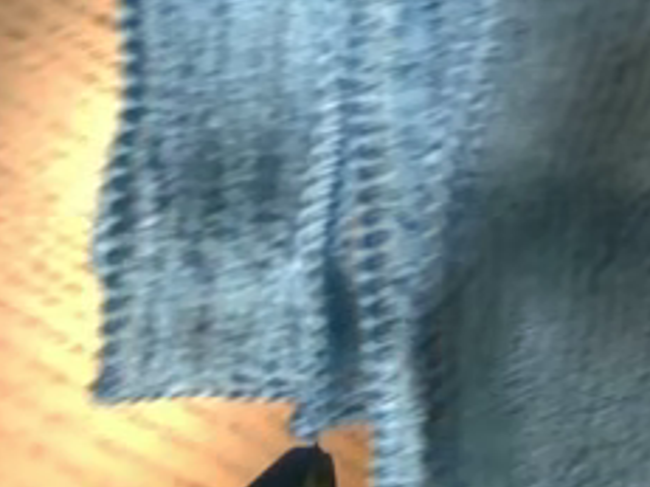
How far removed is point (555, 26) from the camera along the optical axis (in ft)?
0.35

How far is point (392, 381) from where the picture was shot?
12.3cm

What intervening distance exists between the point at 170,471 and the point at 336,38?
0.324 feet

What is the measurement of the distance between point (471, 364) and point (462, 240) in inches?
0.66

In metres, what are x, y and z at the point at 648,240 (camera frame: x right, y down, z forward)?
(0.042, 0.000, 0.115)

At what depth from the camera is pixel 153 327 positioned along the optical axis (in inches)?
5.22

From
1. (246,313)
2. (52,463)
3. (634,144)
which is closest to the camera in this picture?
(634,144)

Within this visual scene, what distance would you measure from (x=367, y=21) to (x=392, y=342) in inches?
1.63

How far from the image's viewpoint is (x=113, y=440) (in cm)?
18.2

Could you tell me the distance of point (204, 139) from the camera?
0.12m

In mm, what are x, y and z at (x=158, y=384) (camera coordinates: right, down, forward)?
(-22, 19, 136)

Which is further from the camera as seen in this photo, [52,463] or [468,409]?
[52,463]

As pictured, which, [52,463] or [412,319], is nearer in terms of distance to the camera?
[412,319]

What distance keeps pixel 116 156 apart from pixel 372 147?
35 millimetres

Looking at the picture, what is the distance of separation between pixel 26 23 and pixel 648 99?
0.311 ft

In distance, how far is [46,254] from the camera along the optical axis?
16.7 cm

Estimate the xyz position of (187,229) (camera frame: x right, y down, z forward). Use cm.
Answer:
(-1.8, -0.2, 12.9)

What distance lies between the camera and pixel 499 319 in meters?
0.12

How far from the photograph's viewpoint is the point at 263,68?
121 mm

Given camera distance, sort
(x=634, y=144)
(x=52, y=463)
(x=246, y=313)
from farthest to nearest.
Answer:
(x=52, y=463) → (x=246, y=313) → (x=634, y=144)

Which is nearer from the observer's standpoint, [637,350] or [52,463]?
[637,350]

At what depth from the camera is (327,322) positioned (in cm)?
13.0
